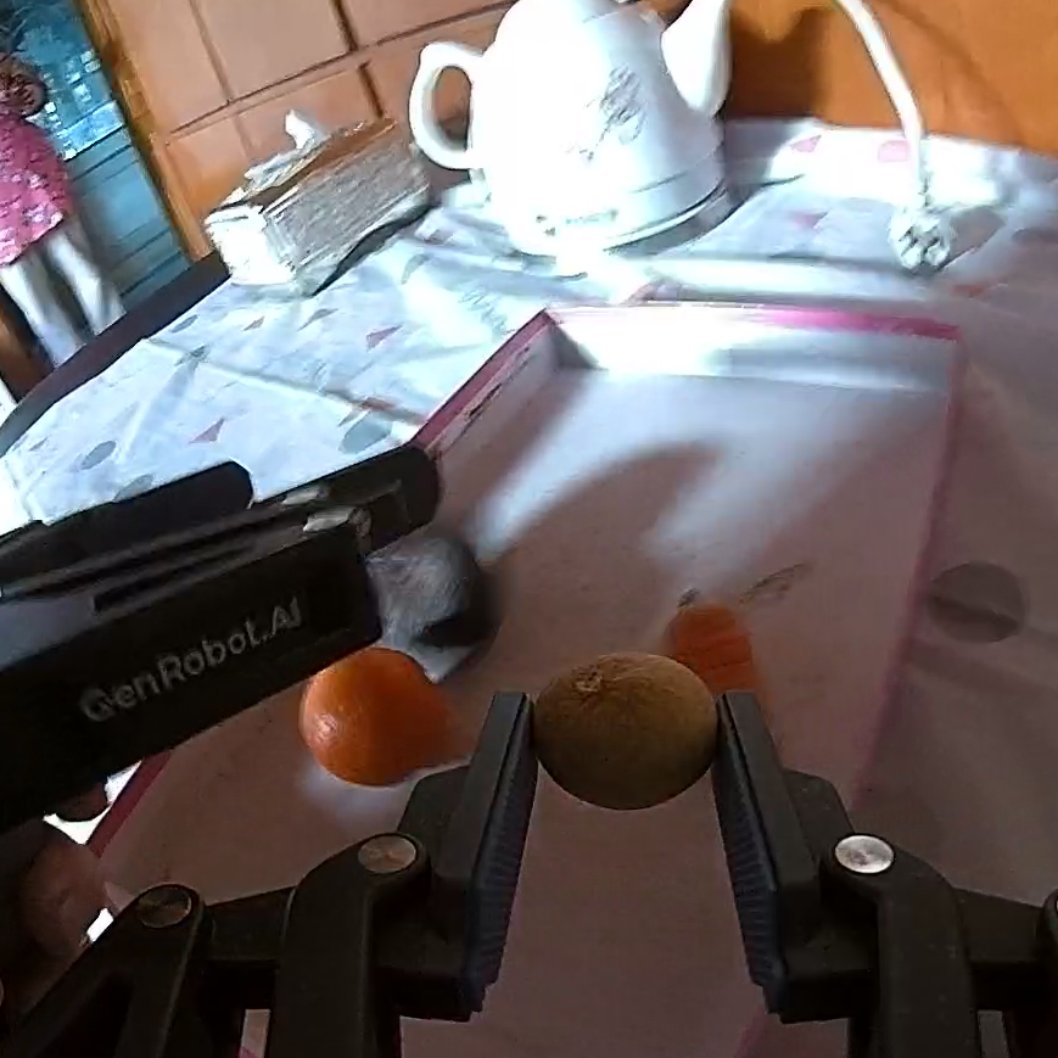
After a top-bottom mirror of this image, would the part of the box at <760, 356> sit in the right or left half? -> Right
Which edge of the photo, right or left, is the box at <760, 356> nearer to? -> Right
